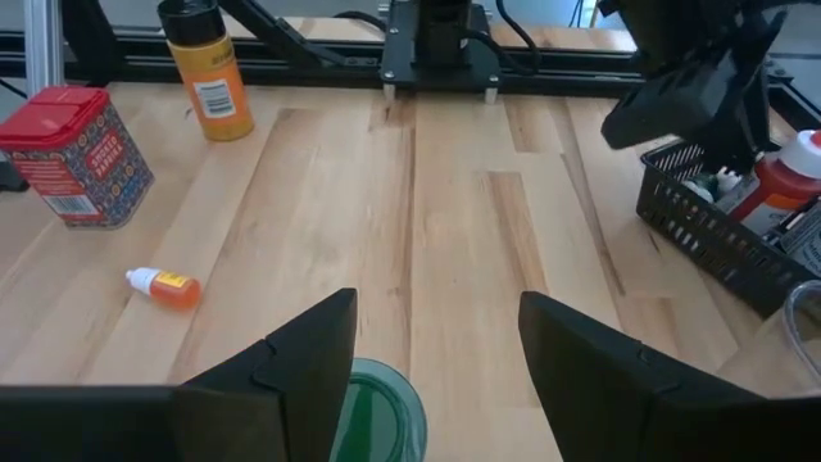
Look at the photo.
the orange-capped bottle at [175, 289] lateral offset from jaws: 0.155 m left
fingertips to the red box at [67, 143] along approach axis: 0.167 m
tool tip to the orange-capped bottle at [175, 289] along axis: 0.132 m
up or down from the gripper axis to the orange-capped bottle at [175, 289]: down
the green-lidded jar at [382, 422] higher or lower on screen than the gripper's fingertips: lower
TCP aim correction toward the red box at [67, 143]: 0.225 m left and 0.017 m up
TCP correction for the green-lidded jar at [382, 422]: 0.018 m left and 0.040 m down
